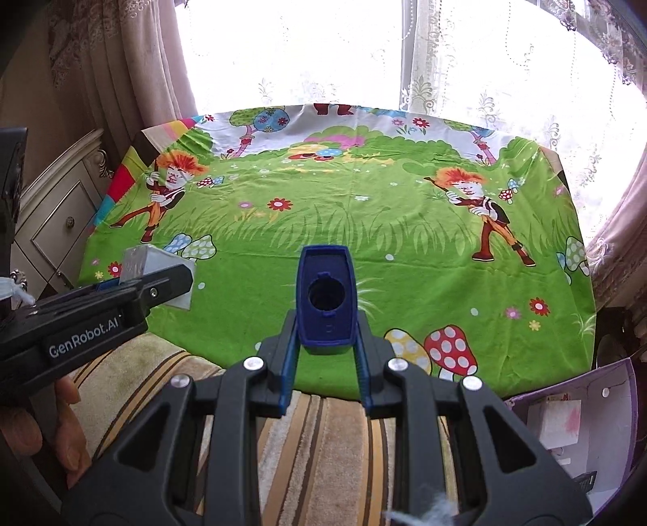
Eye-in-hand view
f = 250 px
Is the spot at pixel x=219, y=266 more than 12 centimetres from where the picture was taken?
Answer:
yes
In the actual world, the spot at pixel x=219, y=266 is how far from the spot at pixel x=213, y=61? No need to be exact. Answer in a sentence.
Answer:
The direct distance between the spot at pixel x=219, y=266 and the spot at pixel x=213, y=61 works out to 67 centimetres.
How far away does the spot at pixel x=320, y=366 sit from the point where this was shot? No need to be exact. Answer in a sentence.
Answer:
In camera coordinates, the spot at pixel x=320, y=366 has a depth of 21 centimetres.
